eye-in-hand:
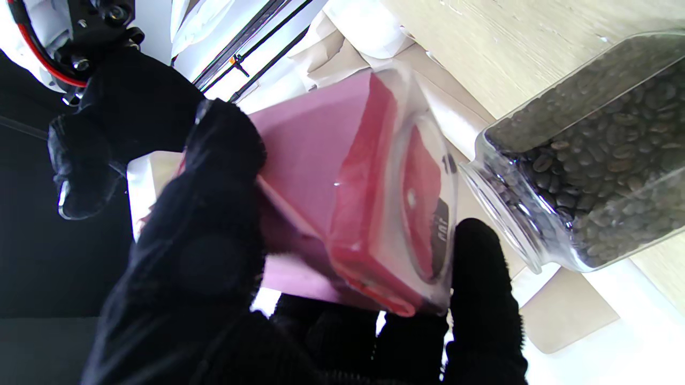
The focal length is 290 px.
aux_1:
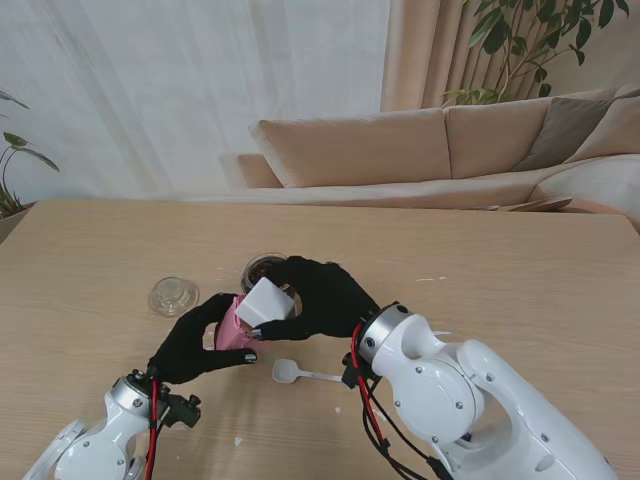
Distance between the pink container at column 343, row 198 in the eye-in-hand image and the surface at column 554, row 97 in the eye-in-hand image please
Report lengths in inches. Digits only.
8
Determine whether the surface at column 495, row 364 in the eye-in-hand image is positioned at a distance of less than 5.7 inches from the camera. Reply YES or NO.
YES
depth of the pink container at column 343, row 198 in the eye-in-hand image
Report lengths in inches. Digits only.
3
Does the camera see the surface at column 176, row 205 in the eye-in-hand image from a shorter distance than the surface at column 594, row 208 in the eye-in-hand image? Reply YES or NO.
YES
